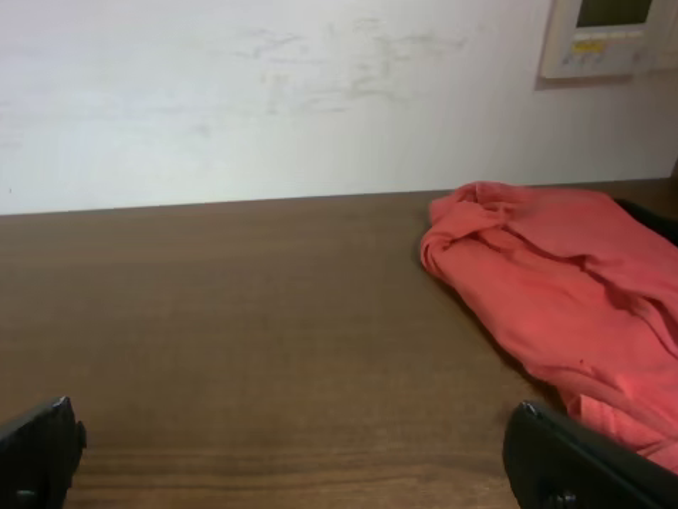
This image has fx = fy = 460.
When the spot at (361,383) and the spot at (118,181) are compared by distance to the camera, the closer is the spot at (361,383).
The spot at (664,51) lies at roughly 589mm from the camera.
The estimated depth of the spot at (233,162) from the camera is 594mm.
